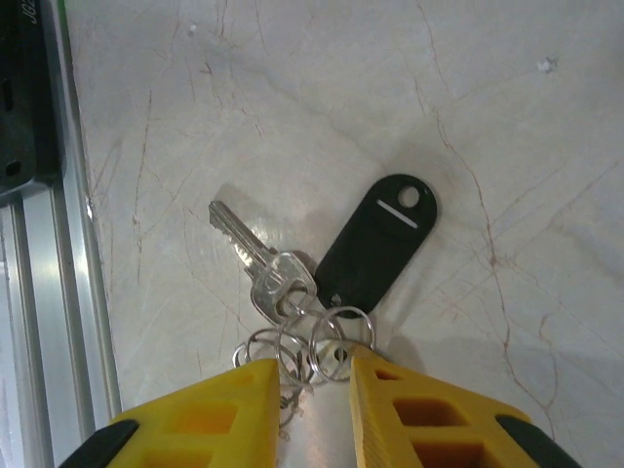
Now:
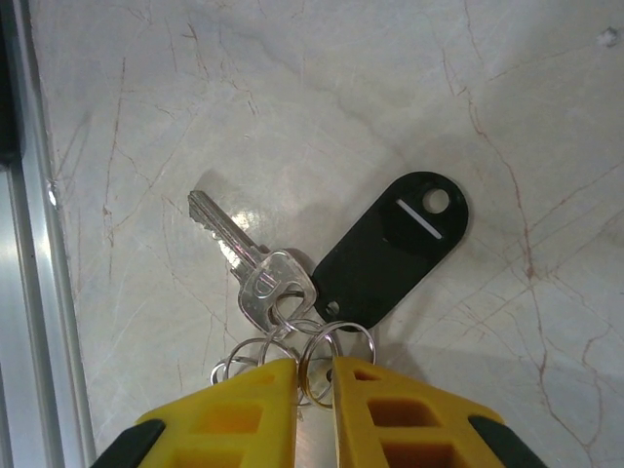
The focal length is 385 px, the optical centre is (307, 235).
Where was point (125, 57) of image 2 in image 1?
[151, 90]
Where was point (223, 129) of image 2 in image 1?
[235, 148]
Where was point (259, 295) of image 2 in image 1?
[269, 291]
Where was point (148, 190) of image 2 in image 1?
[171, 202]
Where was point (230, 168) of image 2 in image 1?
[241, 181]
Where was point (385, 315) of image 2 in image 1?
[374, 302]
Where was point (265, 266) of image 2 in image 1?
[274, 265]
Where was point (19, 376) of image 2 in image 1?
[59, 370]
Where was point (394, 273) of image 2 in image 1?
[380, 265]
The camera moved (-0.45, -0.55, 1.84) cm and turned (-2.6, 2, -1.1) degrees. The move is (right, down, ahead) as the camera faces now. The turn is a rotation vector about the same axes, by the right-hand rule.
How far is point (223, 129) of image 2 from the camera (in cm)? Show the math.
Same point in image 1: (235, 148)
Lens distortion: small
With the camera's turn undone = (235, 148) rotated by (2.6, -2, 1.1) degrees = (222, 127)
Disparity in y = 127 - 129 = -2 px, too small to triangulate
Estimated depth: about 11.7 cm
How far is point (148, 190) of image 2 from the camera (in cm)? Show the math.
Same point in image 1: (171, 202)
Lens distortion: small
With the camera's turn undone = (171, 202) rotated by (2.6, -2, 1.1) degrees = (156, 181)
Disparity in y = 181 - 190 = -9 px, too small to triangulate
Estimated depth: about 12.8 cm
